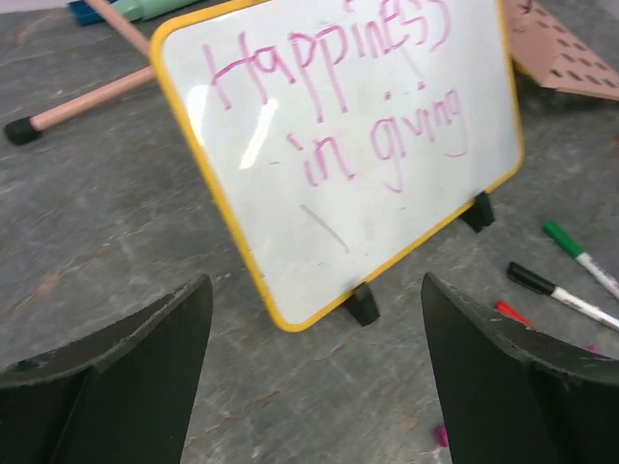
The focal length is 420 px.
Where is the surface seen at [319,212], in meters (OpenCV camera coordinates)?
(0.007, -0.014, 0.291)

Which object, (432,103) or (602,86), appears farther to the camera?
(602,86)

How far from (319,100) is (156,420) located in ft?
0.737

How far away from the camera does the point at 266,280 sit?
0.911 ft

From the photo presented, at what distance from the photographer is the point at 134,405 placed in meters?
0.089

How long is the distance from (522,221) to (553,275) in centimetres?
6.0

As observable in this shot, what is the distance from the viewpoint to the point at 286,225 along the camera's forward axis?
0.913 feet

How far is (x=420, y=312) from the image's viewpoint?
0.339 meters

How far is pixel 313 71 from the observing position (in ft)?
0.887

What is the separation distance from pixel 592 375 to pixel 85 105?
0.446m

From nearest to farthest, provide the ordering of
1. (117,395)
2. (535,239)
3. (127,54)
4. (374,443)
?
1. (117,395)
2. (374,443)
3. (535,239)
4. (127,54)

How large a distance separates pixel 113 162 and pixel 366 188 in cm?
23.8

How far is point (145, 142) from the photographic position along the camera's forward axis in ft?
1.337

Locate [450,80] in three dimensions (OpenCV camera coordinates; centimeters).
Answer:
(11.5, -12.4, 33.7)

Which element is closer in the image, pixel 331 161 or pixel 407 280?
pixel 331 161

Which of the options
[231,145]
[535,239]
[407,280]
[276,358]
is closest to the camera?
[231,145]

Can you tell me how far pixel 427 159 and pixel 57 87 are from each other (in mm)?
377

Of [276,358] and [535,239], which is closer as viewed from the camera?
[276,358]

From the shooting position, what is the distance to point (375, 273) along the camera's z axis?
328 mm

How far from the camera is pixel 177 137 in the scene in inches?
16.33

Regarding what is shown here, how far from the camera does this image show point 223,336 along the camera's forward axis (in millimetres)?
314

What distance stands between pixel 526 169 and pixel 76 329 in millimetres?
445

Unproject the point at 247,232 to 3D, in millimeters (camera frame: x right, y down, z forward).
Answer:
(-39, 0, 264)
